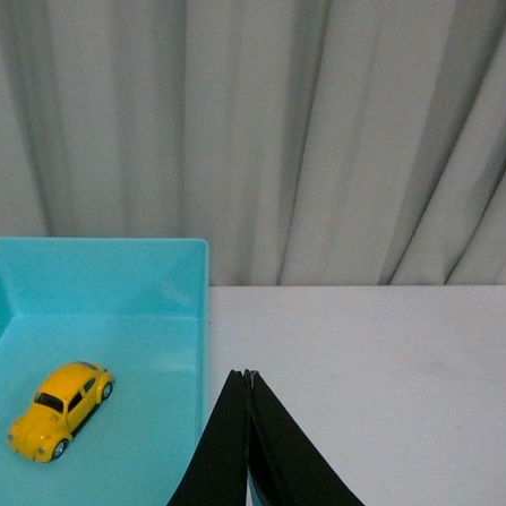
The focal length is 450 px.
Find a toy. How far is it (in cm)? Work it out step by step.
Location: (79, 385)
Edges: (22, 455), (96, 363)
Span in the image = √((96 - 22)² + (455 - 363)²) = 118 px
True span ≈ 9.6 cm
Distance = focal length · true span / span in the image = 450 · 9.6 / 118 = 36.6 cm
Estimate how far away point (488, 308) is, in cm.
56.6
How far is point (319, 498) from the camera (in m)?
0.06
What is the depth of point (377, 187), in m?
0.50
